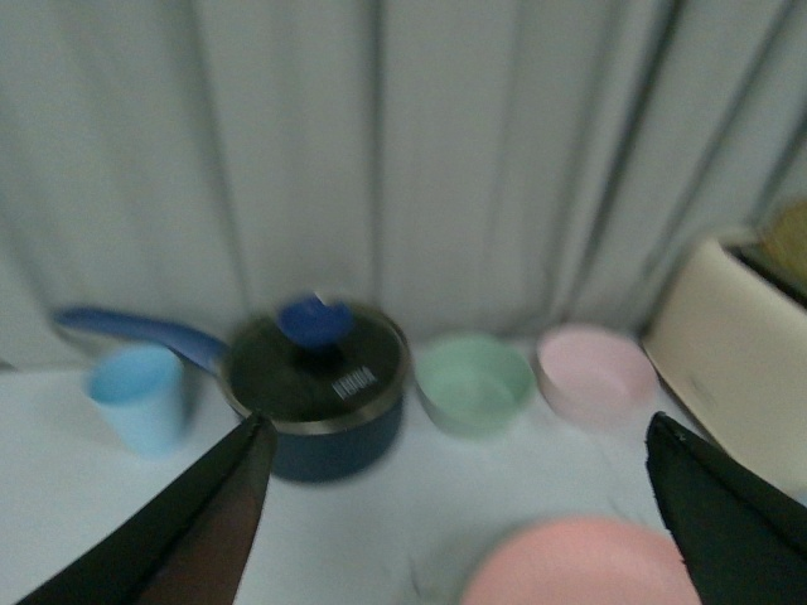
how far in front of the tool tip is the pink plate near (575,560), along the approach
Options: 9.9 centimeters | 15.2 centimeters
15.2 centimeters
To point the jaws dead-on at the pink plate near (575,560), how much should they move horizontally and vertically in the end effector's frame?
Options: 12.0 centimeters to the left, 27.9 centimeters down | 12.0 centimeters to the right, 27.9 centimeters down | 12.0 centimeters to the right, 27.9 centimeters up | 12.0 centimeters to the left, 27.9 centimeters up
12.0 centimeters to the right, 27.9 centimeters down
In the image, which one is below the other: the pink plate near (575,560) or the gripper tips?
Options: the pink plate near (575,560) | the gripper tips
the pink plate near (575,560)
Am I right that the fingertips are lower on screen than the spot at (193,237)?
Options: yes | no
yes
